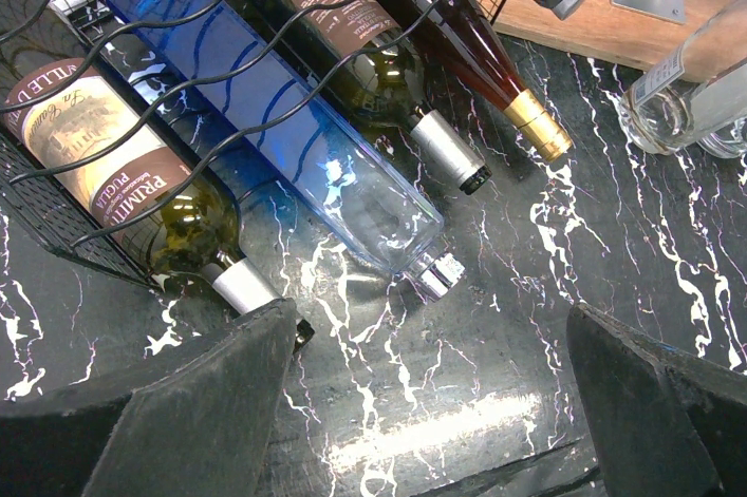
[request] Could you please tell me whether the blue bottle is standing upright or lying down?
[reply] The blue bottle is lying down.
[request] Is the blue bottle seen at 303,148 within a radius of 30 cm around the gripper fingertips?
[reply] Yes
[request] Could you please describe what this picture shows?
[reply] Several bottles lie in and beside a black wire rack on a dark, white-veined surface, with clear glassware and a piece of wood near the top right and two dark gripper fingers at the bottom.
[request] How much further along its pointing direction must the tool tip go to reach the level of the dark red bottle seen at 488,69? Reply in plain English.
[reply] 29.0 cm ahead.
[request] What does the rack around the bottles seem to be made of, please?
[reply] It seems to be made of black metal wire.
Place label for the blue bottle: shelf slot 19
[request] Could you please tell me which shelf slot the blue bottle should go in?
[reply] Shelf slot 19
